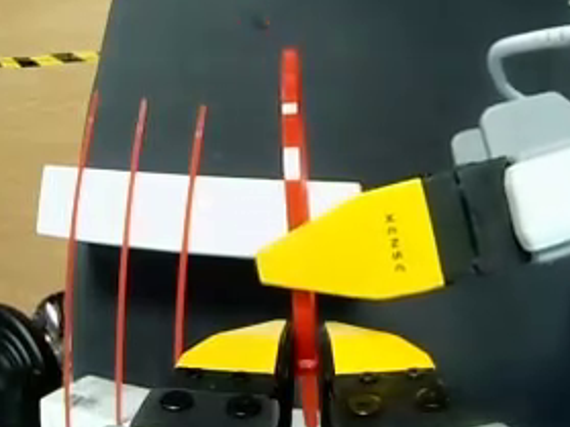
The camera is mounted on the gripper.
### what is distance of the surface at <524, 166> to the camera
8.4 cm

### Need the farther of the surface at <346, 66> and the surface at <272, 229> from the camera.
the surface at <346, 66>

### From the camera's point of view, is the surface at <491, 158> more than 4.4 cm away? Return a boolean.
true

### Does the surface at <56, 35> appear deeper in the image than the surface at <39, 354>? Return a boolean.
true

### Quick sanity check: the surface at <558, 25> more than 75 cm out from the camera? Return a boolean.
false

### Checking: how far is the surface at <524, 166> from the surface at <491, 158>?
1.3 cm

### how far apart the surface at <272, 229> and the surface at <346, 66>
23.8 cm

